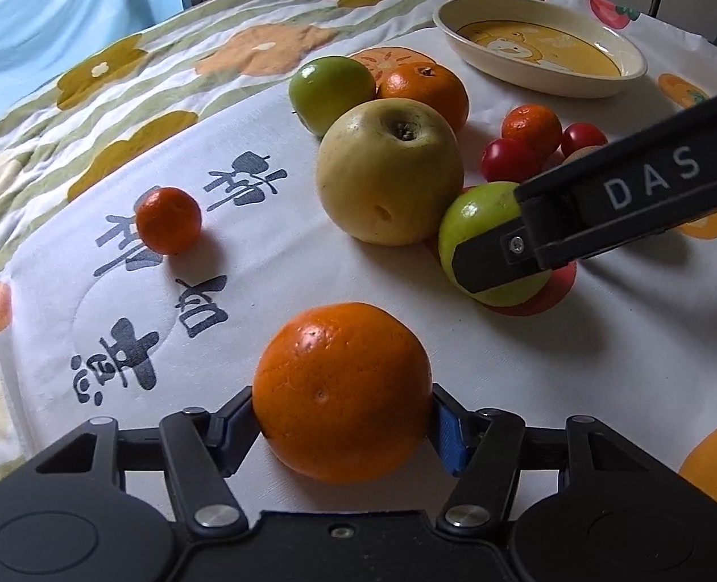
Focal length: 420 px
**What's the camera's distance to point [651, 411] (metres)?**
~0.152 m

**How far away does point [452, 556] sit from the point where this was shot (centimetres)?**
~5.3 cm

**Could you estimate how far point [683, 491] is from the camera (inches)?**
~2.2 in

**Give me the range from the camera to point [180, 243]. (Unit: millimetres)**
~211 mm

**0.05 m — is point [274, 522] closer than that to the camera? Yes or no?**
No

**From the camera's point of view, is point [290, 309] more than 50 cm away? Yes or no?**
No

